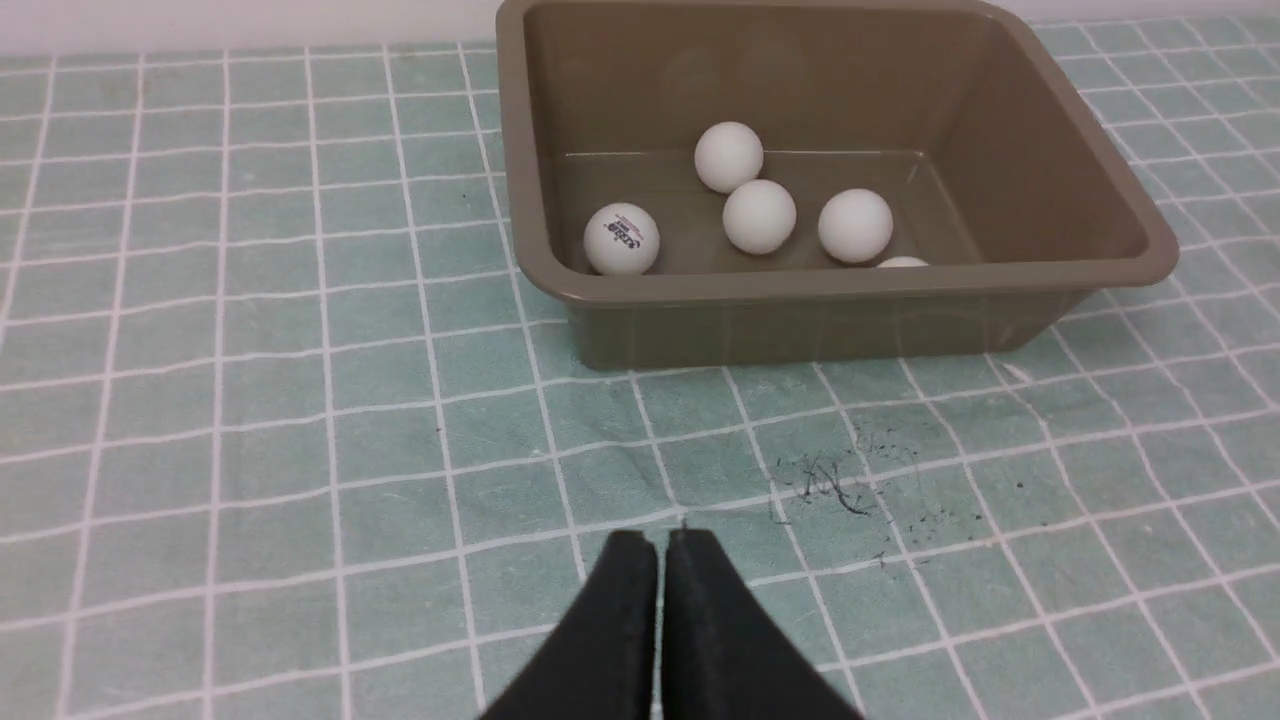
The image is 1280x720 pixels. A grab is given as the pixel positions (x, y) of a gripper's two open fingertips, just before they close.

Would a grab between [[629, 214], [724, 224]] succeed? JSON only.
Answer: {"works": false, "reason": "finger_hits_object"}

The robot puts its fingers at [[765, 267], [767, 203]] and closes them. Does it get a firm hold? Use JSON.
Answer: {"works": true}

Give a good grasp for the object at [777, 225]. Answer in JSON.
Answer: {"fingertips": [[690, 222], [814, 222]]}

